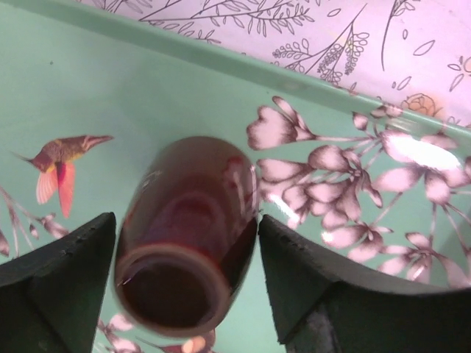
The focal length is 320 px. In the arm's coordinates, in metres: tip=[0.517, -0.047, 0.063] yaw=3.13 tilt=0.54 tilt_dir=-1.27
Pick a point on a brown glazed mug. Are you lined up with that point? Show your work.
Brown glazed mug: pixel (189, 227)
Where the gripper would land: (185, 219)
Offset right in the picture ≈ 0.009 m
Offset up in the picture ≈ 0.015 m, ignoring height (the point only appears below the landing spot because of the viewpoint)
Picture right, in the arm's axes = (cos(yaw), sin(yaw)) = (cos(3.13), sin(3.13)) = (-1.000, 0.012)
Picture up, in the arm's axes = (-sin(yaw), cos(yaw)) = (-0.012, -1.000)
Move = offset right × picture right + offset up × picture up = 0.009 × (-1.000, 0.012) + 0.015 × (-0.012, -1.000) = (-0.009, -0.015) m
Goal = tip + move = (0.517, -0.047) + (-0.009, -0.015) = (0.508, -0.062) m
Distance to move = √((-0.009)² + (-0.015)²) = 0.017 m
Lined up (within 0.02 m)? 0.017 < 0.02, so yes
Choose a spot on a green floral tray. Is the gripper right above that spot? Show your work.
Green floral tray: pixel (24, 81)
Where the gripper would land: (185, 219)
Offset right in the picture ≈ -0.101 m
Offset up in the picture ≈ 0.060 m
Picture right, in the arm's axes = (cos(yaw), sin(yaw)) = (cos(3.13), sin(3.13)) = (-1.000, 0.012)
Picture up, in the arm's axes = (-sin(yaw), cos(yaw)) = (-0.012, -1.000)
Move = offset right × picture right + offset up × picture up = -0.101 × (-1.000, 0.012) + 0.060 × (-0.012, -1.000) = (0.100, -0.061) m
Goal = tip + move = (0.517, -0.047) + (0.100, -0.061) = (0.617, -0.108) m
Distance to move = √(0.100² + (-0.061)²) = 0.117 m
Lined up (within 0.02 m)? 0.117 ≥ 0.02, so no
